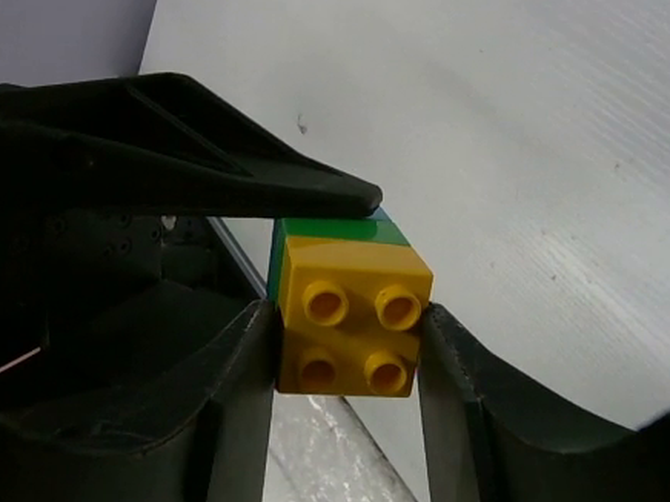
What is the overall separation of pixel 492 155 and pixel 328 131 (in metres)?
0.147

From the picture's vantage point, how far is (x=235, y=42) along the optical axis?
53.3 centimetres

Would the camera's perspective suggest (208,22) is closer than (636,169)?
No

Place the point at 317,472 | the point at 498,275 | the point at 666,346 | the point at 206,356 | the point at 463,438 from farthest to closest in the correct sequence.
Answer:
1. the point at 317,472
2. the point at 498,275
3. the point at 666,346
4. the point at 206,356
5. the point at 463,438

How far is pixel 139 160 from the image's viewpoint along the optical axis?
0.142 metres

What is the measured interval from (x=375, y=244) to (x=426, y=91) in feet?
0.854

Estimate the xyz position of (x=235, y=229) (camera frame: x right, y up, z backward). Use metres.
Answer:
(-0.091, 0.020, -0.563)

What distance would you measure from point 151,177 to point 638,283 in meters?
0.246

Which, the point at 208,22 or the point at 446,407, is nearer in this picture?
the point at 446,407

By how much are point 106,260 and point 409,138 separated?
0.249 metres

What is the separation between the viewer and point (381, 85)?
40.7 centimetres

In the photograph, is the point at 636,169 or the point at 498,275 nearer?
the point at 636,169

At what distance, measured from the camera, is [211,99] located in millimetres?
183

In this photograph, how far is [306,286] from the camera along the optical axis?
0.425 ft

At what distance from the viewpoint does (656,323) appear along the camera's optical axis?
28.8 cm

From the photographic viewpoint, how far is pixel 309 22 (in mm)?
456

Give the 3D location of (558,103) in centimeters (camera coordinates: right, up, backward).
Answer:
(11.8, 7.8, -31.4)

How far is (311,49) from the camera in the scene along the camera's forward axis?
0.458 meters

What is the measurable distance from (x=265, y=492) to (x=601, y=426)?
1.771ft

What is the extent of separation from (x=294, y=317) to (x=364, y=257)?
2.0 centimetres

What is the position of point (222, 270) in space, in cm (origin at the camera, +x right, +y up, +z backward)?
(-10.6, -1.8, -57.1)

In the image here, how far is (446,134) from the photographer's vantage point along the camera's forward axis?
37.1 centimetres

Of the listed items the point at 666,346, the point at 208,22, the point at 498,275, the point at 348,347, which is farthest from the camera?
the point at 208,22
